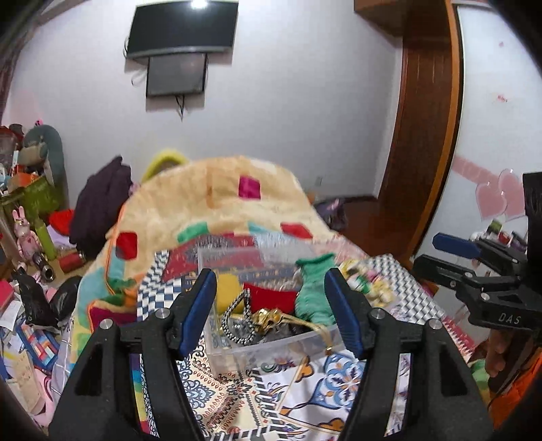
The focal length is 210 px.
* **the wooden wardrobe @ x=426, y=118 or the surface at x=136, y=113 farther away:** The wooden wardrobe @ x=426, y=118
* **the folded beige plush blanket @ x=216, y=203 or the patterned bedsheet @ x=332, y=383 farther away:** The folded beige plush blanket
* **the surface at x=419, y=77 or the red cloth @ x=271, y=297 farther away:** The surface at x=419, y=77
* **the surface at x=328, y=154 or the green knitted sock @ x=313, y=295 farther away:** The surface at x=328, y=154
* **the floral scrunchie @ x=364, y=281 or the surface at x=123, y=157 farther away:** The surface at x=123, y=157
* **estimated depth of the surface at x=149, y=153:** 1248 mm
